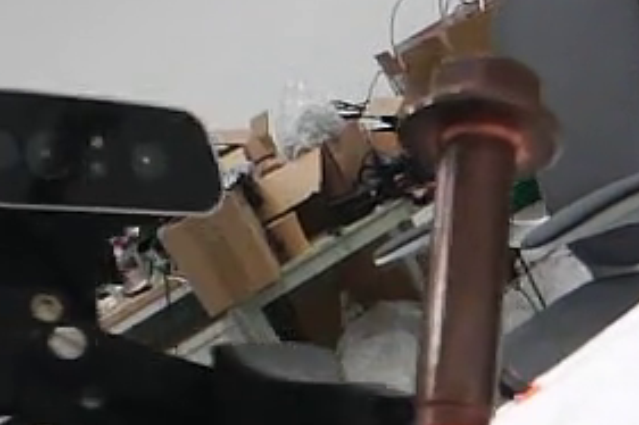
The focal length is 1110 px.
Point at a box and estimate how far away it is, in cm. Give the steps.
Position in the image: (223, 253)
Edges: (185, 274), (261, 229)
Size in the image = sqrt((261 - 185)^2 + (274 - 229)^2) = 88 px
True size ≈ 13.3 cm
Distance = focal length * true size / size in the image = 1110 * 13.3 / 88 = 167.8 cm
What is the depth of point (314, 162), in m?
1.762
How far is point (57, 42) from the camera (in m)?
3.079
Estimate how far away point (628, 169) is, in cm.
136.8
